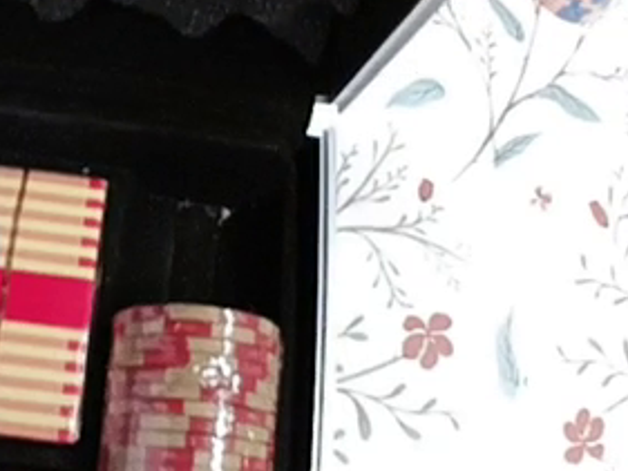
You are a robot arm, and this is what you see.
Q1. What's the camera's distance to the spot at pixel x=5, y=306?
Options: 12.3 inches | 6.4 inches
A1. 6.4 inches

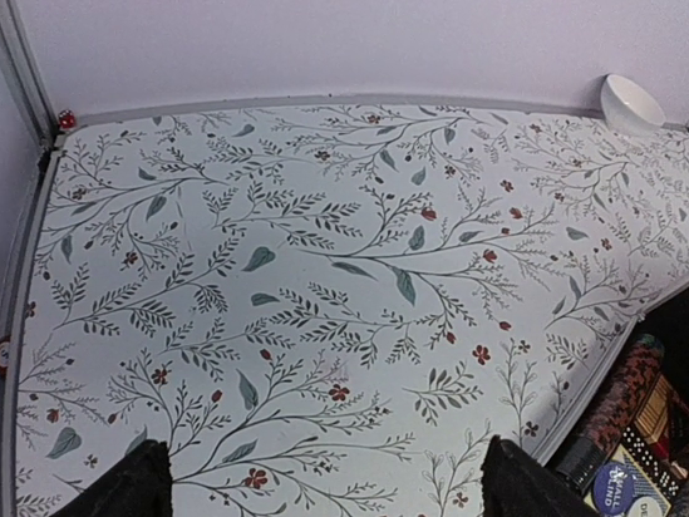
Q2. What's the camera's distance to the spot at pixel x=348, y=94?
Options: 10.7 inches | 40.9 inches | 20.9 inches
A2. 20.9 inches

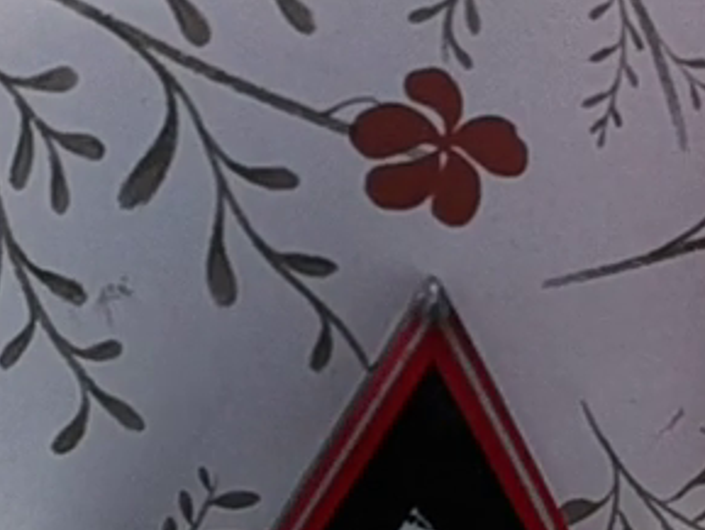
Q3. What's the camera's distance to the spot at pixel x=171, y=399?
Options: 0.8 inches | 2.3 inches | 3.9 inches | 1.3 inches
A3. 3.9 inches

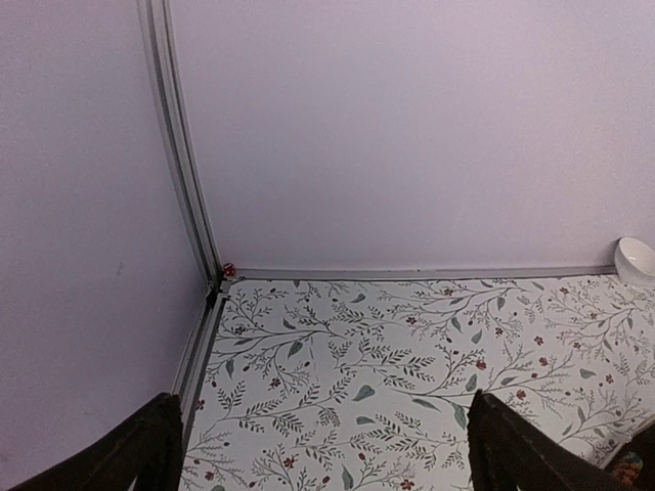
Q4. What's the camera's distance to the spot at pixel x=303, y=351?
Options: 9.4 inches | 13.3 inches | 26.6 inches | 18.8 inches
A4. 18.8 inches

